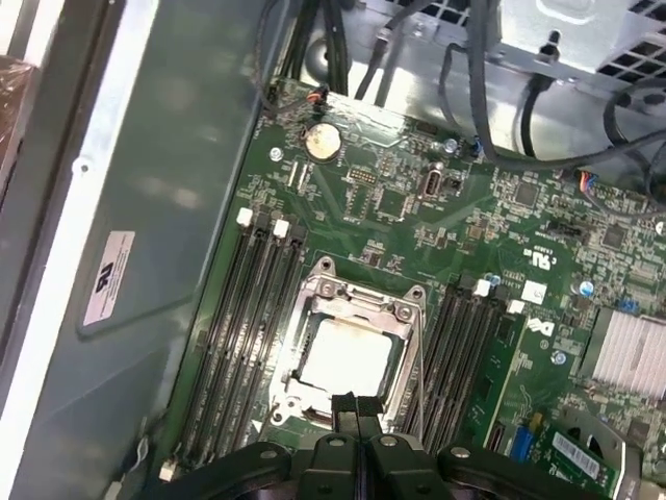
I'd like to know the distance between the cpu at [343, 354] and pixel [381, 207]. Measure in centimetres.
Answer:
About 8.8 centimetres
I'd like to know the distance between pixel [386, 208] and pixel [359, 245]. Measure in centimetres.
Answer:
About 2.7 centimetres
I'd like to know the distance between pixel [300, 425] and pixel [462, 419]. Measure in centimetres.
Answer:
About 9.7 centimetres
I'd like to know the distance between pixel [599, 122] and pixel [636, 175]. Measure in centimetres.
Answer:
About 4.0 centimetres
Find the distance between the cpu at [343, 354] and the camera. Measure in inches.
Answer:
About 9.3 inches
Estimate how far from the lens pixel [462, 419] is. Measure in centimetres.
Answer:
About 24.4 centimetres
